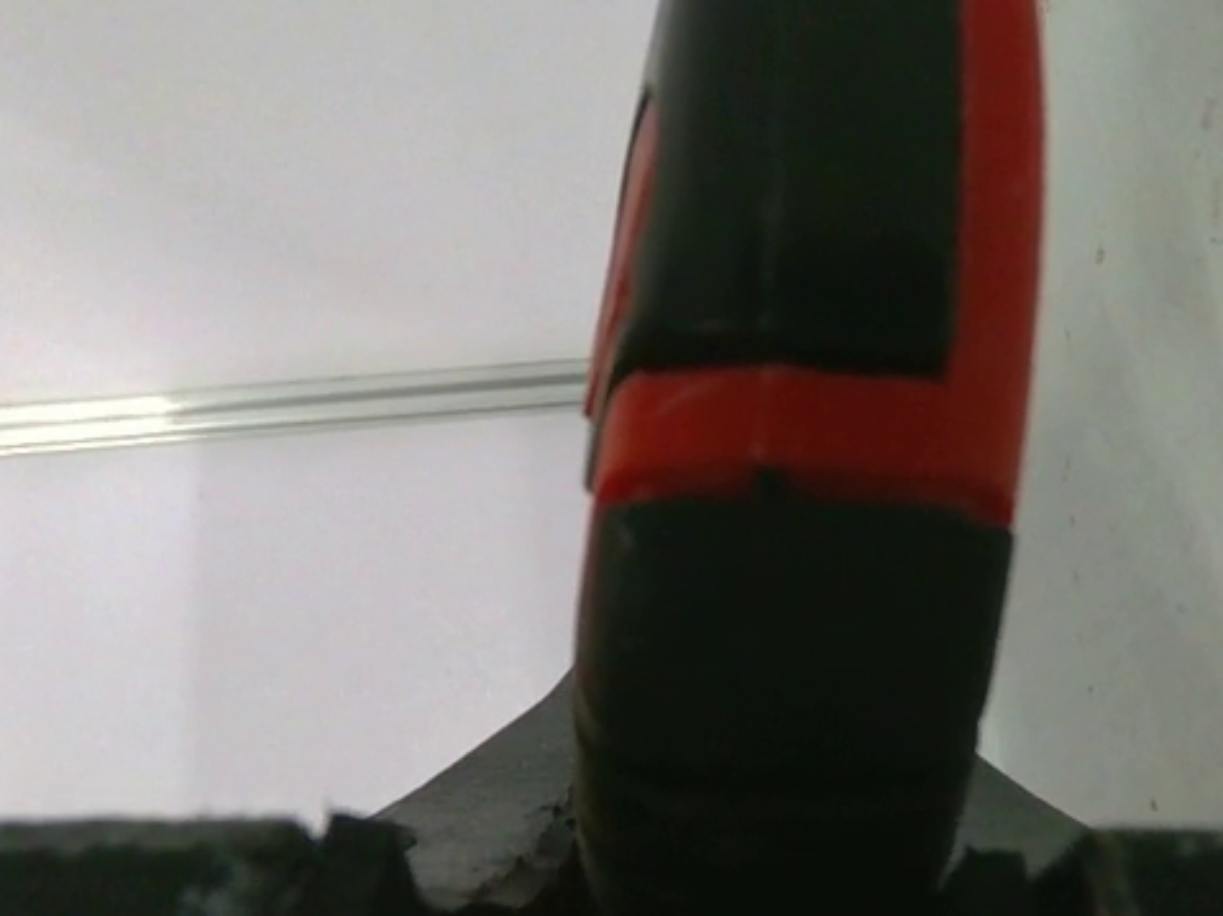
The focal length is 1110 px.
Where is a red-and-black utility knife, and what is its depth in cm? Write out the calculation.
Position in the image: (804, 408)
Edge pixels: (589, 478), (1010, 520)
Span in pixels = √((1010 - 589)² + (520 - 478)²) = 423 px
Actual span ≈ 1.9 cm
Depth = focal length × actual span / span in pixels = 1110 × 1.9 / 423 = 5.0 cm
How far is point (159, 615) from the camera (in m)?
0.81
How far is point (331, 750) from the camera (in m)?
0.78
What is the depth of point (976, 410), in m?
0.05
